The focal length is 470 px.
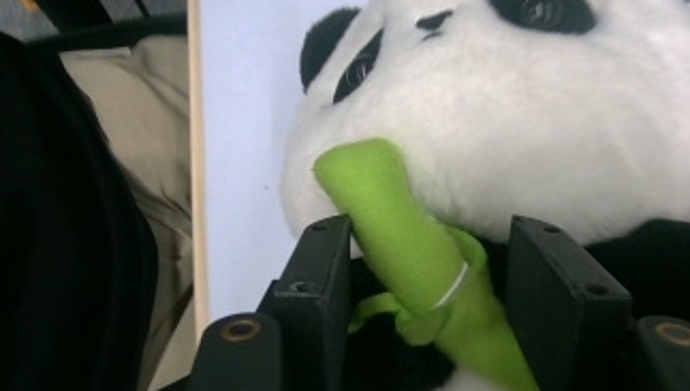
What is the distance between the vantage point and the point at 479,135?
0.12m

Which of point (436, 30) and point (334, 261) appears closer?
point (334, 261)

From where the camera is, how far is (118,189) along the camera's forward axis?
317 mm

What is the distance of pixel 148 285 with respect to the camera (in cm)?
32.4

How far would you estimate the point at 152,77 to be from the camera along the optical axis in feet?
1.11

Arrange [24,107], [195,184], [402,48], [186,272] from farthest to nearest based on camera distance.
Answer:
1. [186,272]
2. [24,107]
3. [195,184]
4. [402,48]

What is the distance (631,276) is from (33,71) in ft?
1.20

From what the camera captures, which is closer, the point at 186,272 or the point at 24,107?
the point at 24,107

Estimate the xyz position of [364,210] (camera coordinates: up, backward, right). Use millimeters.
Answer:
(-3, -98, 4)

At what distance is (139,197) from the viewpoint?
33.5 centimetres

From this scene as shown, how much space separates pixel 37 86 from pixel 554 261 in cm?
34.4

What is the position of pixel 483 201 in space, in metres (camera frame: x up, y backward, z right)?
(-0.001, -0.103, 0.032)

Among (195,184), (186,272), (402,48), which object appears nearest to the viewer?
(402,48)

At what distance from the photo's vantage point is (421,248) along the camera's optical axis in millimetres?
91

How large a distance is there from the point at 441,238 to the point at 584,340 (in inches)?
1.34

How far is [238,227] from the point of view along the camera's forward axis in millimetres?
220

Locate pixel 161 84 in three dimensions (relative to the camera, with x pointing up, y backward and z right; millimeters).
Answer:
(77, -337, -126)

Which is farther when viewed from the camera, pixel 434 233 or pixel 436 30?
pixel 436 30

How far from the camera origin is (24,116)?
11.64 inches

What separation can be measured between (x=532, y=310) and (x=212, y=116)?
0.19m

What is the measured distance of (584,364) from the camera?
6.7 cm

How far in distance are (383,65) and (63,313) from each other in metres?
0.26

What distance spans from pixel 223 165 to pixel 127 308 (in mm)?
145
